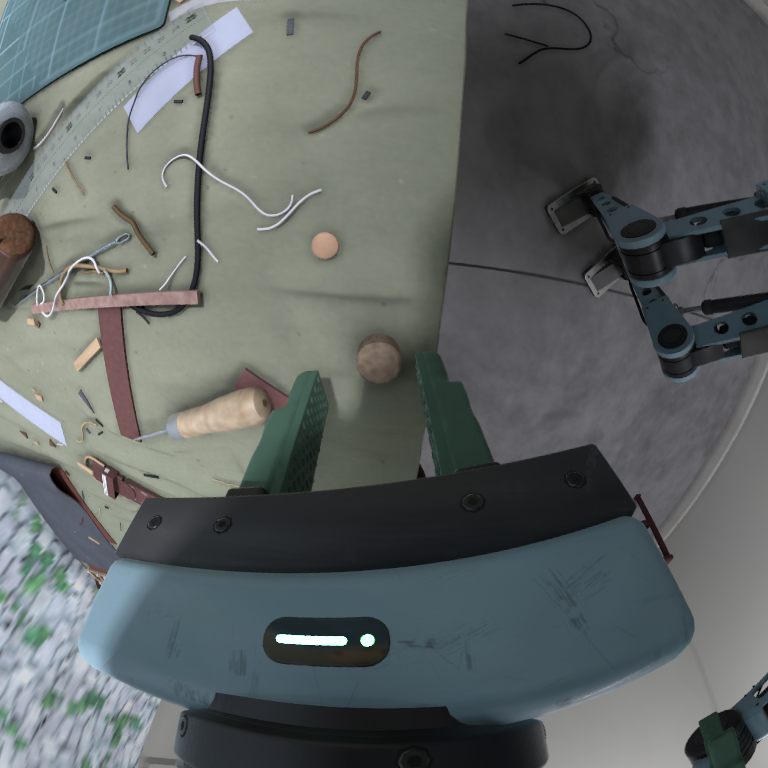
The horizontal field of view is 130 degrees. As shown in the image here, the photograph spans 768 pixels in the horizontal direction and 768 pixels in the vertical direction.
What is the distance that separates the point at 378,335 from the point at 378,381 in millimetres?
24

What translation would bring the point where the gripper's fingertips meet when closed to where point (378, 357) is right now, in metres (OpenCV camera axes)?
(0.004, -0.011, 0.014)

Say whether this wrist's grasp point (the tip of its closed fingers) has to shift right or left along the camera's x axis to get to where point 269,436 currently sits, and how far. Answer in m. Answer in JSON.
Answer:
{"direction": "left", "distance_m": 0.032}

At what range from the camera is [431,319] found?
0.17m

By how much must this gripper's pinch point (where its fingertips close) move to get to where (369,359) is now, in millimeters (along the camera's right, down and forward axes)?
(-1, -10, 14)

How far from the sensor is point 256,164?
0.13m

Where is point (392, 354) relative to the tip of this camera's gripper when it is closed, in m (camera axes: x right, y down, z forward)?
(0.010, -0.013, 0.013)

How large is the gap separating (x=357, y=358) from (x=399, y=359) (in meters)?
0.02

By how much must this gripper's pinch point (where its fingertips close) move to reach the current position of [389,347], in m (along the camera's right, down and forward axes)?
(0.009, -0.016, 0.012)

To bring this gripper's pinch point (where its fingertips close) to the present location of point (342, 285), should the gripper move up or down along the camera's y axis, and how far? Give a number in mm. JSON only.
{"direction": "up", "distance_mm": 46}

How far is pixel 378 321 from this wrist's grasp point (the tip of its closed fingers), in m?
0.04

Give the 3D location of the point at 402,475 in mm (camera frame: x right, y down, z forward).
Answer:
(13, 62, 225)

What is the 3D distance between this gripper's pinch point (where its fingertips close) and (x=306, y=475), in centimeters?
5.8

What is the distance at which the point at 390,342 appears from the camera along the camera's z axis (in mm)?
168

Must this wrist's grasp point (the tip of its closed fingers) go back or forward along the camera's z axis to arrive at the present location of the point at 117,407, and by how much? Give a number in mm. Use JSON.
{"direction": "forward", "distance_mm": 43}

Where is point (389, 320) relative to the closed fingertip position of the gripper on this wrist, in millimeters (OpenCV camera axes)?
(9, -31, 20)

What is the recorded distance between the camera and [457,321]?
920 mm

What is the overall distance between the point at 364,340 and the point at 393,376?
24mm

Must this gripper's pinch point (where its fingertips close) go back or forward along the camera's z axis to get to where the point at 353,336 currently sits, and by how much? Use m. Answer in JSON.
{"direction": "forward", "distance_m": 0.024}

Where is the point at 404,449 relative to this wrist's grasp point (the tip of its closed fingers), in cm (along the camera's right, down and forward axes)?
(1.9, 4.4, 6.1)
